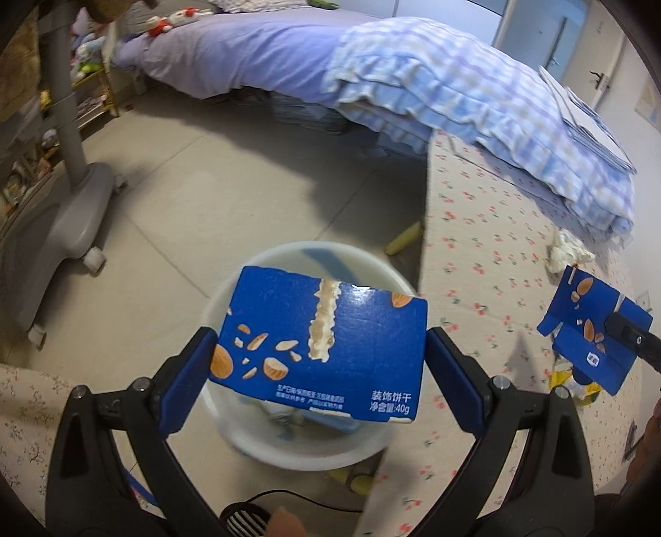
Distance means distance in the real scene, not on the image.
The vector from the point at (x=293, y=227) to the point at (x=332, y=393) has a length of 21.4 inches.
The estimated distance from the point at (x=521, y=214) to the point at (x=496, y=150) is 4.6 inches.
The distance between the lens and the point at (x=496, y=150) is 12.6 inches.
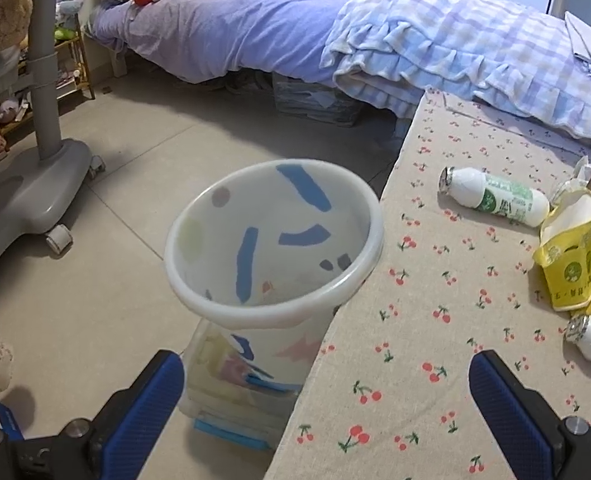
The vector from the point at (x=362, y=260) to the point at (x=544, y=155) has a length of 14.8 inches.
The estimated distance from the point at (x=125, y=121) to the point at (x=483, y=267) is 49.1 inches.
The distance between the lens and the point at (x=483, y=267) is 10.0 inches.
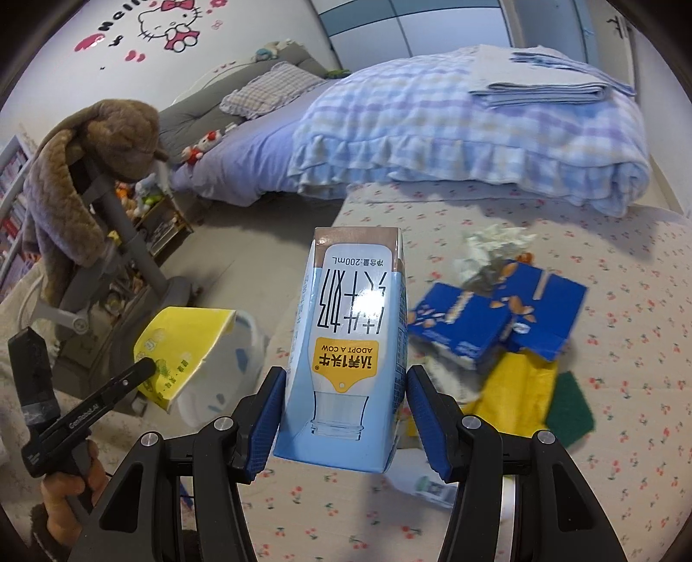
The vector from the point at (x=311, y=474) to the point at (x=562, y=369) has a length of 10.2 inches.
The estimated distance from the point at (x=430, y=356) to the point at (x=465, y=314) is 2.1 inches.
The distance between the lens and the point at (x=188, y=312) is 9.7 inches.
